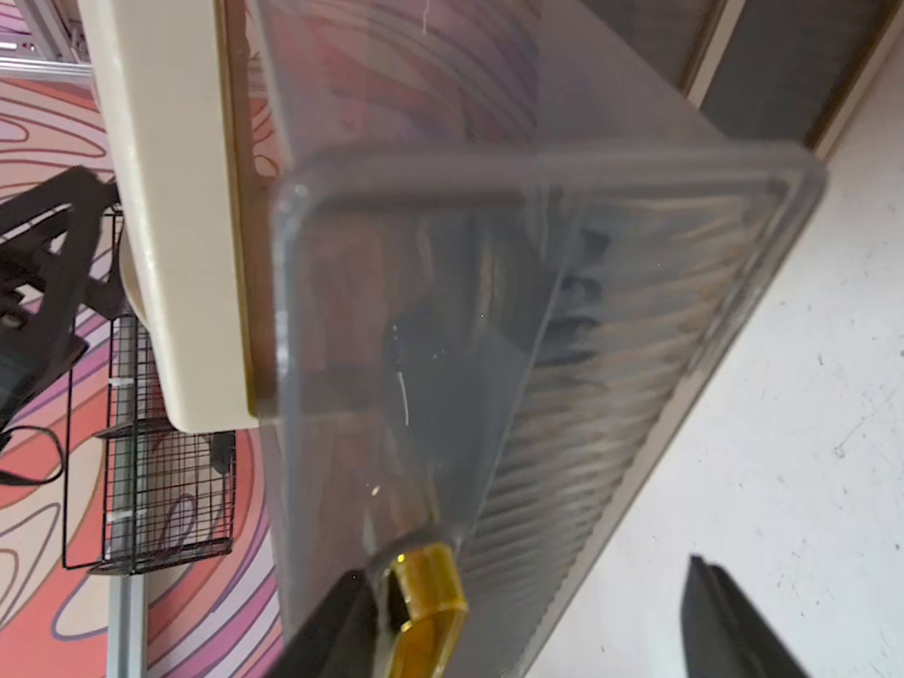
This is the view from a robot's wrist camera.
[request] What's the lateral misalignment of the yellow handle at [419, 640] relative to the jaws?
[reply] 2.0 cm left
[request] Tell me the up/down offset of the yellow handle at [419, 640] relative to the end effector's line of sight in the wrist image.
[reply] 0.7 cm down
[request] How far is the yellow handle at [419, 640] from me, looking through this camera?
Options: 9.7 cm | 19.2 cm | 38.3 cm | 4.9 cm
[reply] 9.7 cm
